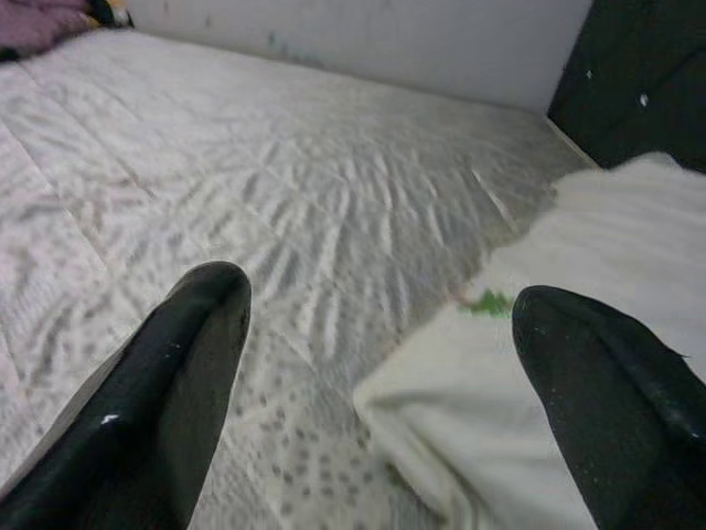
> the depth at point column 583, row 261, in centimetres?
36.3 cm
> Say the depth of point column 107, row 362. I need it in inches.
2.6 in
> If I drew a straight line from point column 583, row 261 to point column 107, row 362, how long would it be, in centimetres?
37.0 cm
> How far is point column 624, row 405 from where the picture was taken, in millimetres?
66 mm
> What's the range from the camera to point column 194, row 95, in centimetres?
92.2 cm
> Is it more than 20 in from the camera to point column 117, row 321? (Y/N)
N
